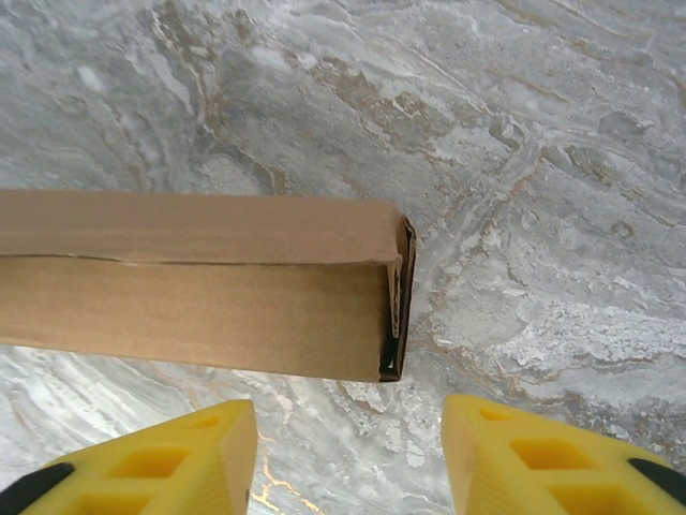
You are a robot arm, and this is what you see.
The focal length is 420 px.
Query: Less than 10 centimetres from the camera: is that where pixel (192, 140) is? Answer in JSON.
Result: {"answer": false}
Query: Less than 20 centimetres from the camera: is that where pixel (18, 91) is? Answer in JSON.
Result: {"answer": false}
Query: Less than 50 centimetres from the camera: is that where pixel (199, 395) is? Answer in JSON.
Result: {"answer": true}
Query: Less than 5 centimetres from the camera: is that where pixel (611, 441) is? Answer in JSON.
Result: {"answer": false}
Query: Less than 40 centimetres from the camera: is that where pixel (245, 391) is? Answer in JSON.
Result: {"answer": true}
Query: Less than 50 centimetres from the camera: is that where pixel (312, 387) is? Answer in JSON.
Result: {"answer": true}
